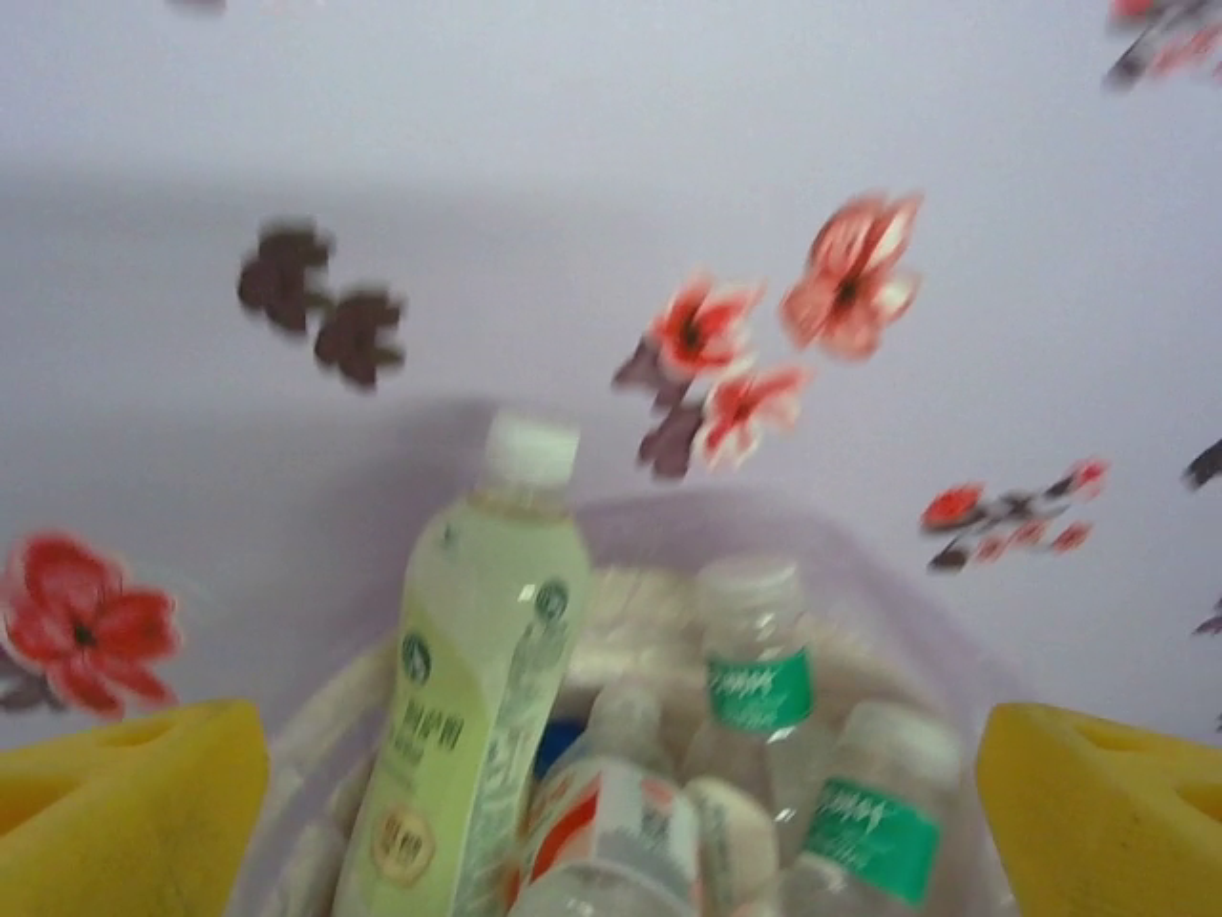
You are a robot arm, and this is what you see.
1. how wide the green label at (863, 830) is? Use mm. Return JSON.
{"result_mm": 27}
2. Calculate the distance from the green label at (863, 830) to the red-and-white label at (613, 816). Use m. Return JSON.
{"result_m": 0.083}
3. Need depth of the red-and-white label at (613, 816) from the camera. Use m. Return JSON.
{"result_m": 0.254}
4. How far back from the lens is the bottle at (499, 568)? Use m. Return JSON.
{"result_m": 0.231}
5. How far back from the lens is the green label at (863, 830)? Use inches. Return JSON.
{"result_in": 9.7}
